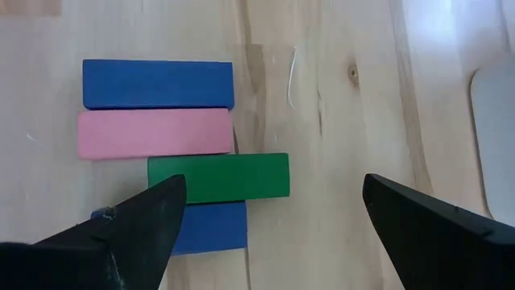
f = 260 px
Side to side, the width of the pink bar @ (x=124, y=133) is about 0.023 m.
The physical length of the pink bar @ (x=124, y=133) comes to roughly 0.075 m.
Measured from the camera, the dark blue block @ (x=213, y=228) is 0.134 m away.
The direct distance between the green block @ (x=242, y=176) and the dark blue block @ (x=213, y=228) works out to 0.030 m.
